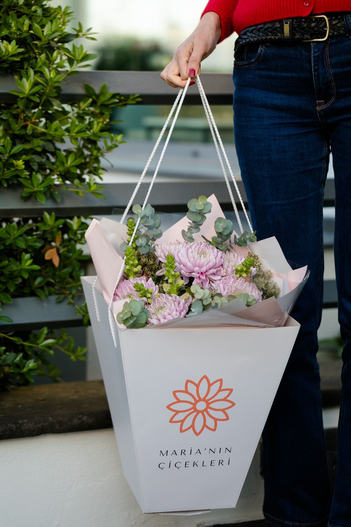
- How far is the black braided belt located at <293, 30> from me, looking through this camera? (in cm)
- 133.2 cm
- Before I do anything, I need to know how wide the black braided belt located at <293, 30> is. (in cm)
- 3.7 cm
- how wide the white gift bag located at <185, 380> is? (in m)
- 0.289 m
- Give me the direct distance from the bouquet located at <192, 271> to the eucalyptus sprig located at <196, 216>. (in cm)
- 10.9 cm
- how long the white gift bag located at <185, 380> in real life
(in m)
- 0.676 m
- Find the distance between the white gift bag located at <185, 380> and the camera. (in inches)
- 48.1 in
